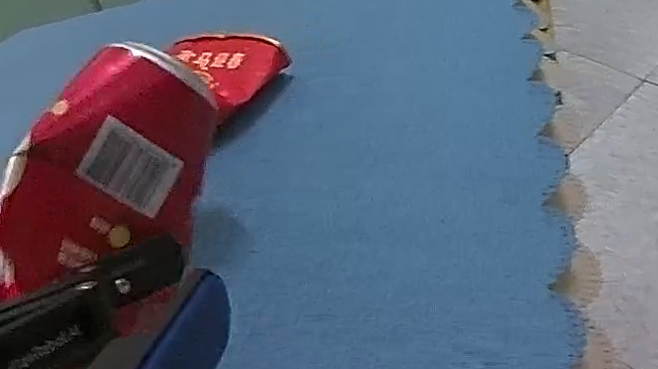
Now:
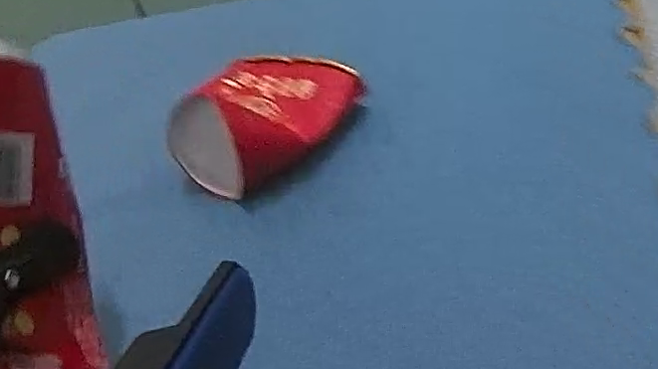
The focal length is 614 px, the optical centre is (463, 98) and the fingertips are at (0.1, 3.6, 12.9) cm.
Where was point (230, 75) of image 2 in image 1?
[170, 52]
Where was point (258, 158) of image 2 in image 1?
[189, 125]
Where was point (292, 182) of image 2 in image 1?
[219, 147]
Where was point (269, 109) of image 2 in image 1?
[201, 80]
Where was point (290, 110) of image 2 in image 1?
[220, 80]
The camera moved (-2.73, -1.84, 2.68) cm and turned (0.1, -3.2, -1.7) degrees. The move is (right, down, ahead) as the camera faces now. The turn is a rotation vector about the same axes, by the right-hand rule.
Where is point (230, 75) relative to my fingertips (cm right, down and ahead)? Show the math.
In image 1: (170, 52)
Lens distortion: too large to triangulate
Depth by eye: about 31.5 cm
Right of the camera: about -12.6 cm
Down from the camera: about -1.3 cm
From the fingertips = (right, down, depth) - fingertips = (-12.6, -1.3, 31.5) - (0.1, 3.6, 12.9) = (-12.7, -4.9, 18.6) cm
Between the fingers? no
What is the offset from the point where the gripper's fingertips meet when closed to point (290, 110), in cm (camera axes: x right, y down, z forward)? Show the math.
In image 1: (220, 80)
Lens distortion: too large to triangulate
Depth by eye: about 28.5 cm
Right of the camera: about -8.3 cm
Down from the camera: about 0.6 cm
From the fingertips = (right, down, depth) - fingertips = (-8.3, 0.6, 28.5) - (0.1, 3.6, 12.9) = (-8.4, -3.0, 15.6) cm
Between the fingers? no
